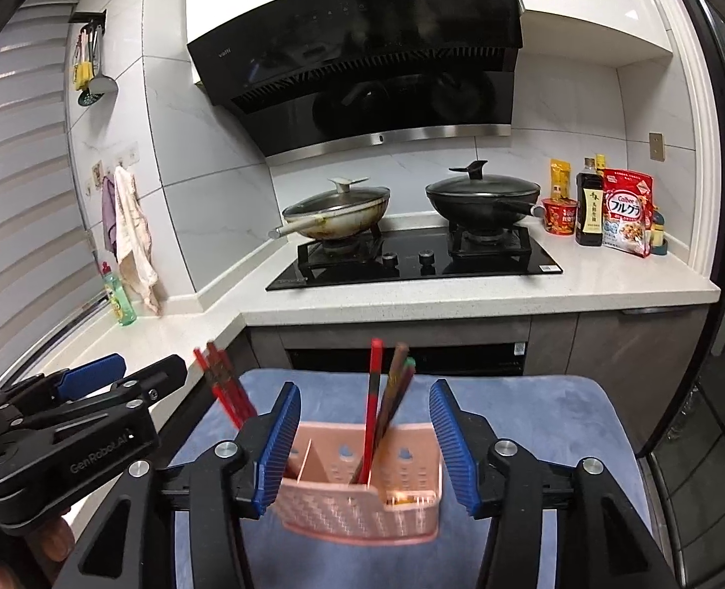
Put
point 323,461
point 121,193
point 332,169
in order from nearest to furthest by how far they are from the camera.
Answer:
point 323,461, point 121,193, point 332,169

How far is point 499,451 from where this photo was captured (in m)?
0.07

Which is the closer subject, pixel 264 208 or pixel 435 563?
pixel 435 563

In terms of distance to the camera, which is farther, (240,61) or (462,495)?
(240,61)

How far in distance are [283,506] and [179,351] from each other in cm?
49.3

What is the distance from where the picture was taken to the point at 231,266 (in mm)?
910

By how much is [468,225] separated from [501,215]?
9.5 centimetres

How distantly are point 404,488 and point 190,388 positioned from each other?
0.46 m

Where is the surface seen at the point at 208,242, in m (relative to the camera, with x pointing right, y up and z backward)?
(-0.442, 0.156, -0.810)

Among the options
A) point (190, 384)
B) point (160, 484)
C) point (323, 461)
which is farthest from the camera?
point (190, 384)

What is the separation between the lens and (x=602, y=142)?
0.81 m

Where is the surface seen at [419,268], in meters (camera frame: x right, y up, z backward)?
(0.140, 0.066, -0.761)

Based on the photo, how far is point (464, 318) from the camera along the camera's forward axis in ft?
2.03

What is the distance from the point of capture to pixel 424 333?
0.66m

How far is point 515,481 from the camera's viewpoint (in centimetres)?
6.1

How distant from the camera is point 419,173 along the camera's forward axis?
105.1 cm

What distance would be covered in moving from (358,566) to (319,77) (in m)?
1.07

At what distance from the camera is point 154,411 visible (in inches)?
17.00

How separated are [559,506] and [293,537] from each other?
342 mm

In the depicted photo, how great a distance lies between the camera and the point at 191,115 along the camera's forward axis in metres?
0.69

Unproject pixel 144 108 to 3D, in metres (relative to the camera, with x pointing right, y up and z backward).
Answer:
(-0.552, 0.484, -0.531)

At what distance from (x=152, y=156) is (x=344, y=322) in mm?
649

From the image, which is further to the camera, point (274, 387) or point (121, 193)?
point (121, 193)
